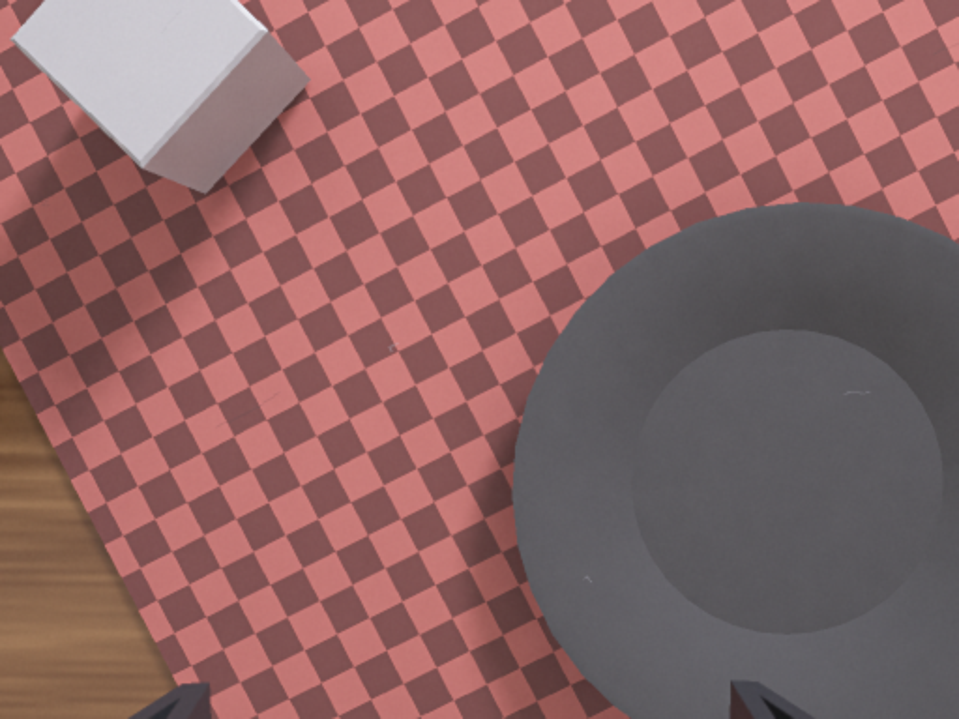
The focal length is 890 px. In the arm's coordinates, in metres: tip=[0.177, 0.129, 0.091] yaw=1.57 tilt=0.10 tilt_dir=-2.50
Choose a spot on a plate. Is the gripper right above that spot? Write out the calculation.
Plate: pixel (755, 470)
Going straight down, the gripper lands at: (493, 556)
Offset right in the picture ≈ 0.078 m
Offset up in the picture ≈ 0.028 m
Picture right, in the arm's axes = (cos(yaw), sin(yaw)) = (cos(1.57), sin(1.57)) = (0.001, 1.000)
Picture up, in the arm's axes = (-sin(yaw), cos(yaw)) = (-1.000, 0.001)
Move = offset right × picture right + offset up × picture up = 0.078 × (0.001, 1.000) + 0.028 × (-1.000, 0.001) = (-0.028, 0.078) m
New position = tip + move = (0.177, 0.129) + (-0.028, 0.078) = (0.149, 0.207) m
Length of the move = √((-0.028)² + 0.078²) = 0.083 m
Lined up (within 0.02 m)? 0.083 ≥ 0.02, so no
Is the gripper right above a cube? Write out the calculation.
Cube: pixel (167, 77)
Going straight down, the gripper lands at: (493, 556)
Offset right in the picture ≈ -0.081 m
Offset up in the picture ≈ 0.132 m
Picture right, in the arm's axes = (cos(yaw), sin(yaw)) = (cos(1.57), sin(1.57)) = (0.001, 1.000)
Picture up, in the arm's axes = (-sin(yaw), cos(yaw)) = (-1.000, 0.001)
Move = offset right × picture right + offset up × picture up = -0.081 × (0.001, 1.000) + 0.132 × (-1.000, 0.001) = (-0.132, -0.081) m
New position = tip + move = (0.177, 0.129) + (-0.132, -0.081) = (0.045, 0.048) m
Length of the move = √((-0.132)² + (-0.081)²) = 0.155 m
Lined up (within 0.02 m)? 0.155 ≥ 0.02, so no
